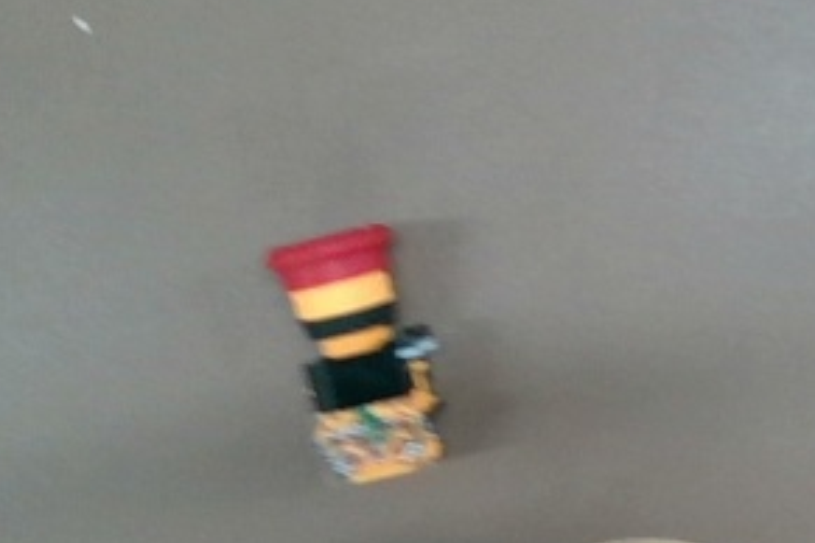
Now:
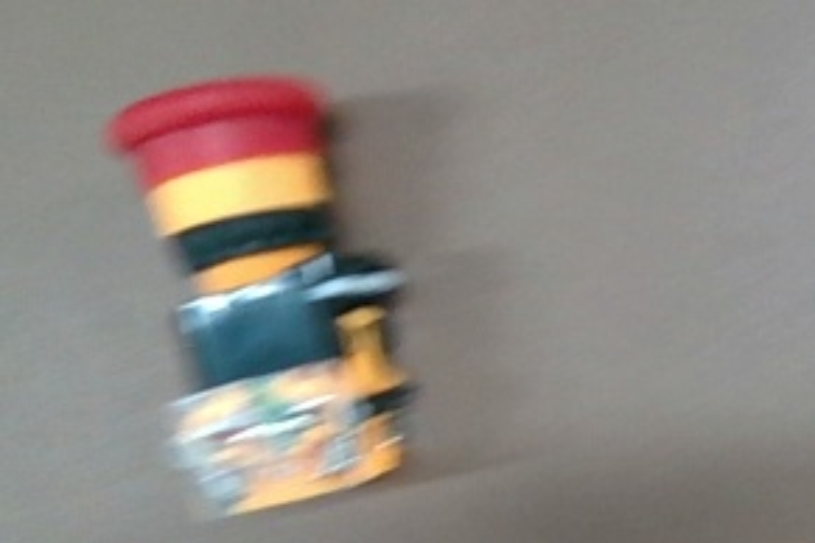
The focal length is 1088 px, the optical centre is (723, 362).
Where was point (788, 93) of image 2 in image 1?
[670, 229]
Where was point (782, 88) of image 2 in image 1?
[667, 225]
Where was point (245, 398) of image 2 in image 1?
[353, 417]
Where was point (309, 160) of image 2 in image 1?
[383, 275]
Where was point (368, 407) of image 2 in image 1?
[423, 418]
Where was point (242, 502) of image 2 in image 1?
[355, 476]
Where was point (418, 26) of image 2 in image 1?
[440, 180]
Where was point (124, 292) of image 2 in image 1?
[244, 343]
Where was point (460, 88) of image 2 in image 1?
[468, 219]
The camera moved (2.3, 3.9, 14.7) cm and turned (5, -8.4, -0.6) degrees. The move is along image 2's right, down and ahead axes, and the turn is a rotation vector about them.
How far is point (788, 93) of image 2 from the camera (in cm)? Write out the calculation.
In image 1: (670, 229)
Lens distortion: small
With the camera's turn undone = (670, 229) rotated by (-5, 8.4, 0.6) degrees = (831, 325)
Parallax in y = 325 − 93 = 232 px
Pixels from centre = 325 − 362 = -37 px
Depth = (focal length × move down − pixels from centre × move ahead) ÷ parallax = (1088 × 3.9 − (-37) × 14.7) ÷ 232 = (4243.2 − (-543.9)) ÷ 232 = 4787.1 ÷ 232 = 20.6 cm
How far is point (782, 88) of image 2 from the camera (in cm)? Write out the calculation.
In image 1: (667, 225)
Lens distortion: small
With the camera's turn undone = (667, 225) rotated by (-5, 8.4, 0.6) degrees = (828, 321)
Parallax in y = 321 − 88 = 233 px
Pixels from centre = 321 − 362 = -41 px
Depth = (focal length × move down − pixels from centre × move ahead) ÷ parallax = (1088 × 3.9 − (-41) × 14.7) ÷ 233 = (4243.2 − (-602.7)) ÷ 233 = 4845.9 ÷ 233 = 20.8 cm
